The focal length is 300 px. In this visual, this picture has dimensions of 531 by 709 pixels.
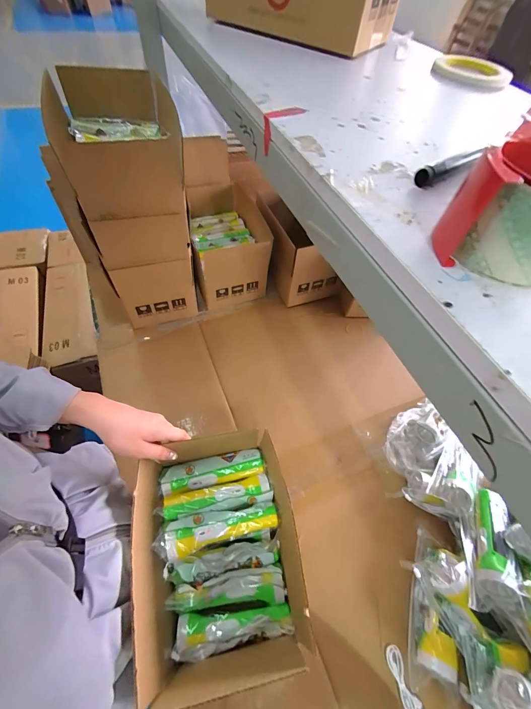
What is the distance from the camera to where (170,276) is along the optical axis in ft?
2.220

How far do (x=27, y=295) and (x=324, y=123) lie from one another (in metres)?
1.504

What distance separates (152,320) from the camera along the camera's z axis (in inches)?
30.21

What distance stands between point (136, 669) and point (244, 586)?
0.170 metres

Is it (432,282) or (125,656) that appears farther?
(125,656)

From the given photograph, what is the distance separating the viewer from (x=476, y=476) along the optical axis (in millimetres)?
597

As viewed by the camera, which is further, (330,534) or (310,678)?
(330,534)

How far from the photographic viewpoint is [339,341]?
2.542ft

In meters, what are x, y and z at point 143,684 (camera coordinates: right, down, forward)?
(-0.128, 0.347, 0.316)

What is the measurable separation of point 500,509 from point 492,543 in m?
0.071

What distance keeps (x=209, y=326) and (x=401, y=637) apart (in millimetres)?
722

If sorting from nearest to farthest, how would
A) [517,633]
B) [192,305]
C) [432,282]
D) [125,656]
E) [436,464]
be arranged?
1. [432,282]
2. [125,656]
3. [517,633]
4. [436,464]
5. [192,305]

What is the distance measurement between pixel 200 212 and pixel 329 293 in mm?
452

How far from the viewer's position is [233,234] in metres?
0.846

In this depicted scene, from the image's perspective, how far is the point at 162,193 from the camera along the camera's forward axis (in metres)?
0.517

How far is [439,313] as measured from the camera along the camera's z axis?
183 millimetres

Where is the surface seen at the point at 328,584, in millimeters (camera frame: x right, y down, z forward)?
(109, 399, 520)

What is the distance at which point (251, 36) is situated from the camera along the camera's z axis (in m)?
0.480

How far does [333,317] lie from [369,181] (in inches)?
23.81

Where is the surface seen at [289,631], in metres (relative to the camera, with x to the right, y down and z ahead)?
(0.035, 0.398, 0.431)

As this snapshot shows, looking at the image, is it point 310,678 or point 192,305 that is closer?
point 310,678

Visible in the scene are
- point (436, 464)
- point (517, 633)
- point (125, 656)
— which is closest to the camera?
point (125, 656)

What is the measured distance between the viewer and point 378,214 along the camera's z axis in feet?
0.744
